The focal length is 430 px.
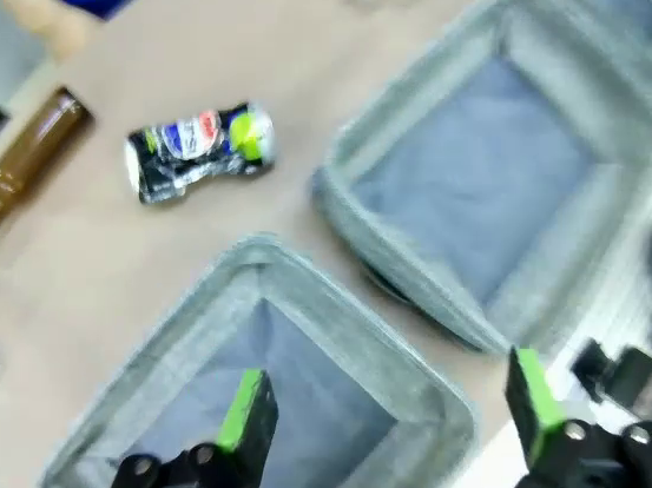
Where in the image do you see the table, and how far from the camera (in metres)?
[101,274], 0.352 metres

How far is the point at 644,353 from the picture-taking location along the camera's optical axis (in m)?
0.413

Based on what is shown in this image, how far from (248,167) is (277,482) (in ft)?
0.879

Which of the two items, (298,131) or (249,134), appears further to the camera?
(298,131)

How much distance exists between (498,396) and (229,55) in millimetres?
413

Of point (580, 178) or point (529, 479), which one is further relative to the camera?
point (580, 178)

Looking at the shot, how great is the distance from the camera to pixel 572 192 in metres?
0.373

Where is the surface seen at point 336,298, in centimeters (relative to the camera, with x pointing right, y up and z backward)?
(0.7, -3.6, -28.2)

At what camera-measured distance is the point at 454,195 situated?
367mm

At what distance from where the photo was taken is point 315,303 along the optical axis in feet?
1.092

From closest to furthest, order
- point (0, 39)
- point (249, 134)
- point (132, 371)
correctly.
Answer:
1. point (132, 371)
2. point (249, 134)
3. point (0, 39)

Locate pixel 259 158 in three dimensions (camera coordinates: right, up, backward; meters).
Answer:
(-0.053, 0.069, -0.336)

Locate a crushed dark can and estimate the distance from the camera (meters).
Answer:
(201, 149), 0.334 meters

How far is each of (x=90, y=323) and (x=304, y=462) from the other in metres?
0.228

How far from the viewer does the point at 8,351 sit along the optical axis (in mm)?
332

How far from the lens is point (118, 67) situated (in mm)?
390

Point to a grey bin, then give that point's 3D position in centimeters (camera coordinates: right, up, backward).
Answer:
(255, 256), at (-5.1, -0.9, -30.6)

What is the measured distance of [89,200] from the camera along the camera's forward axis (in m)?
0.363

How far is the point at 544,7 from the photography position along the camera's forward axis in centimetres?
32.0

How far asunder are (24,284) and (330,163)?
32.2 cm

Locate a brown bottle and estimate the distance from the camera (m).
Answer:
(24,167), 0.325 m
